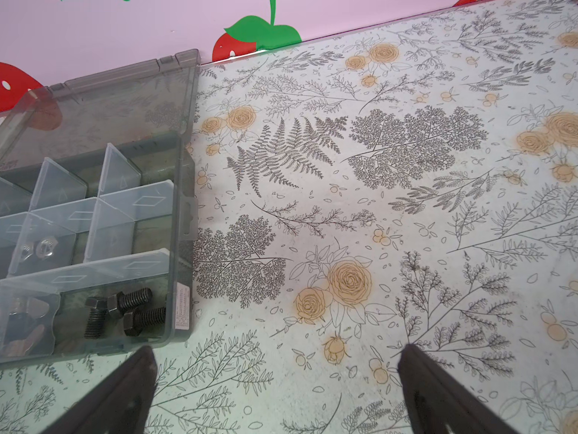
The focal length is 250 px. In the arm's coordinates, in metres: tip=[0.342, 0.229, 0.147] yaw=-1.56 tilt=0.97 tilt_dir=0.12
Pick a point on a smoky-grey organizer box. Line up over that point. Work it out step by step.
Smoky-grey organizer box: at (180, 216)
Where the gripper would land: (302, 359)
Gap right in the image ≈ -0.100 m
Gap up in the image ≈ 0.108 m
Image right, in the arm's axes = (cos(yaw), sin(yaw)) = (cos(-1.56), sin(-1.56)) = (0.011, -1.000)
Image up, in the arm's axes = (-sin(yaw), cos(yaw)) = (1.000, 0.011)
Move = gap right × image right + gap up × image up = -0.100 × (0.011, -1.000) + 0.108 × (1.000, 0.011) = (0.107, 0.101) m
Target = tip + move = (0.342, 0.229) + (0.107, 0.101) = (0.449, 0.330) m
Distance to move = √(0.107² + 0.101²) = 0.147 m
Lined up before moving (within 0.02 m)? 0.147 ≥ 0.02, so no
